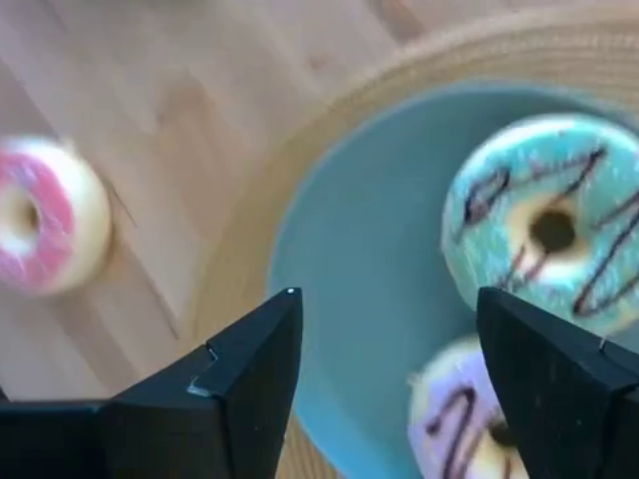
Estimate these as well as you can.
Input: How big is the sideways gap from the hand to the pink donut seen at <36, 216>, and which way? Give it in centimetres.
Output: Should be 18.0 centimetres to the left.
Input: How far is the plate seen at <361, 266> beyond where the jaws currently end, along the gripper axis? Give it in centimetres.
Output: Still 8.4 centimetres.
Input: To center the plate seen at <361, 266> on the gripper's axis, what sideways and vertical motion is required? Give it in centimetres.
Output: You'd move 0.9 centimetres to the left and 2.5 centimetres down.
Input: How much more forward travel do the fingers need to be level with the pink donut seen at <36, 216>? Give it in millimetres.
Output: I'd say 120 millimetres.
